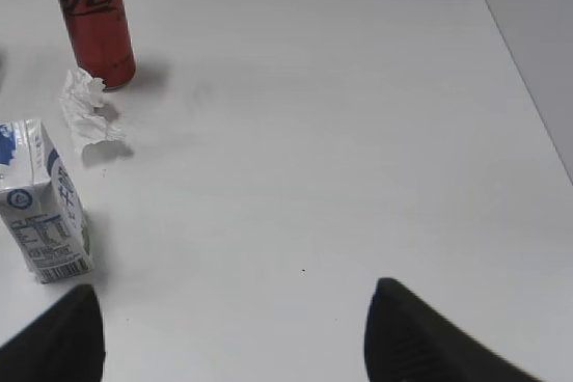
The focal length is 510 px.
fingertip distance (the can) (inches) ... 15.9
